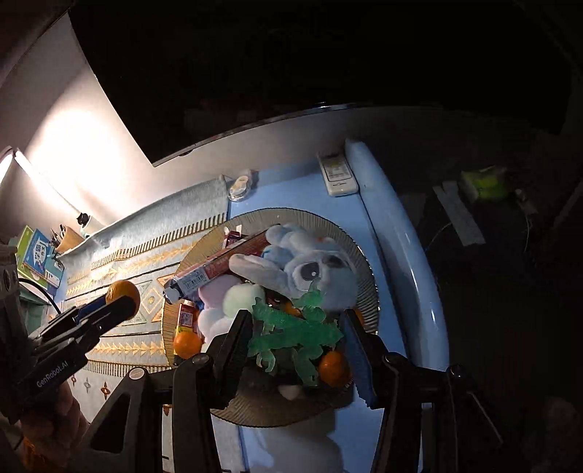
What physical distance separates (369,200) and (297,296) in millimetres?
218

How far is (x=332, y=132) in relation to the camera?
40.9cm

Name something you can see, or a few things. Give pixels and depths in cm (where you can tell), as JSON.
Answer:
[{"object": "translucent green toy dinosaur", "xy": [292, 329]}, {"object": "ribbed round plate", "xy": [366, 283], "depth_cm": 22.8}, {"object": "long red packet", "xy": [222, 269], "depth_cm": 24.5}, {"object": "grey-blue plush rabbit", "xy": [313, 266], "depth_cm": 19.6}, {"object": "white remote", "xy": [337, 175], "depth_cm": 39.3}]

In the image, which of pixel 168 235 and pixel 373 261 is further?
pixel 168 235

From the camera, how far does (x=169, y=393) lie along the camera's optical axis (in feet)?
0.20

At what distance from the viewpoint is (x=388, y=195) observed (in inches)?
10.49

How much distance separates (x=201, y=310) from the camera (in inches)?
9.95

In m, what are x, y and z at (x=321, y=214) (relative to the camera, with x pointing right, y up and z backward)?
(0.049, 0.073, -0.374)

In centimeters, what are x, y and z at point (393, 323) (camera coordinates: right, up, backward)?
(13.1, -8.6, -26.3)

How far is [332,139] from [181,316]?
0.43 meters

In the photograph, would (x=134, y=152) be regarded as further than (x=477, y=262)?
No

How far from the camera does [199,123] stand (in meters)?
0.26

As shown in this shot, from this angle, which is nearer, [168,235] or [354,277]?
[354,277]

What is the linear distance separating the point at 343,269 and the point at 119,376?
46.6 centimetres

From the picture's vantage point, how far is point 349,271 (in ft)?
0.67

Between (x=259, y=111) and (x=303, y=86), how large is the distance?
0.07m

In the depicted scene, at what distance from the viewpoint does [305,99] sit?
249mm

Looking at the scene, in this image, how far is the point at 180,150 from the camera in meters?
0.29
